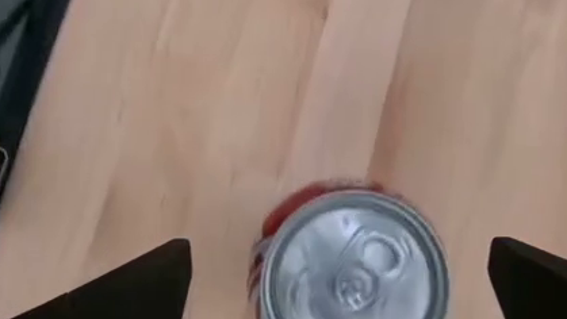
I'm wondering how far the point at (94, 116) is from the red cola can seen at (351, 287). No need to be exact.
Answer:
20 cm
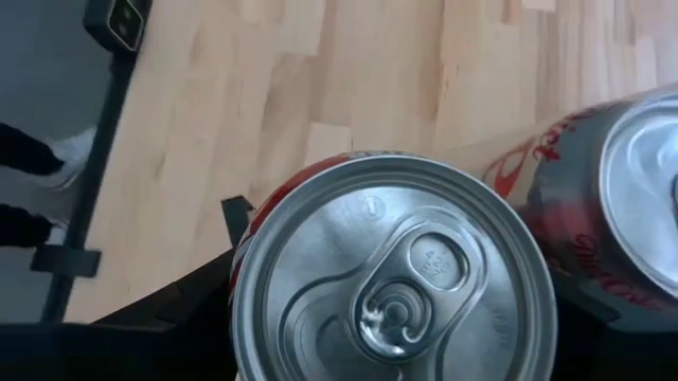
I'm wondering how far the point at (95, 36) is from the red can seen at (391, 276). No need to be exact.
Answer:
40 cm
